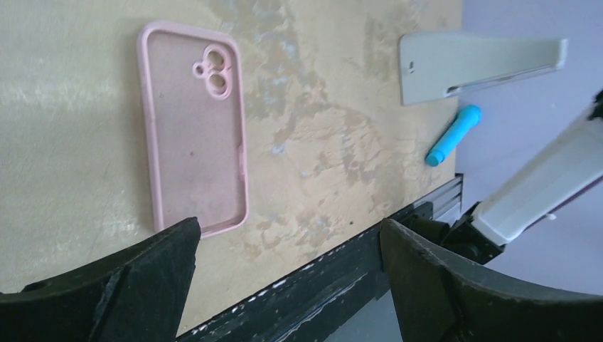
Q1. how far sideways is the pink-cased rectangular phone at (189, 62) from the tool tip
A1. Probably 81 mm left.

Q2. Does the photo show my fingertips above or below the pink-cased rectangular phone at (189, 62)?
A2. The fingertips appear below the pink-cased rectangular phone at (189, 62) in the photo.

